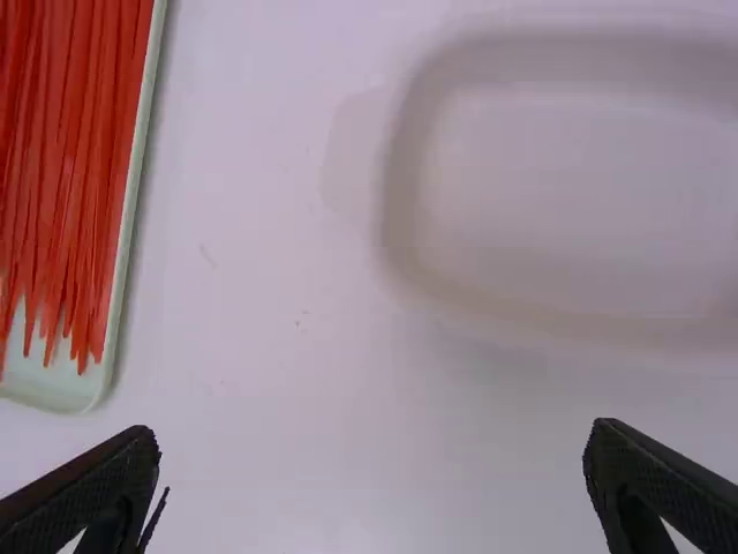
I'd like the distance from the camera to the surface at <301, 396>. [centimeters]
26.8
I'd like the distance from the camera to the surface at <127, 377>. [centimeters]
29.5
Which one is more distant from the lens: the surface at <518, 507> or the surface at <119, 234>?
surface at <119, 234>
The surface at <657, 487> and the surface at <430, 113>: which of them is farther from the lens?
surface at <430, 113>
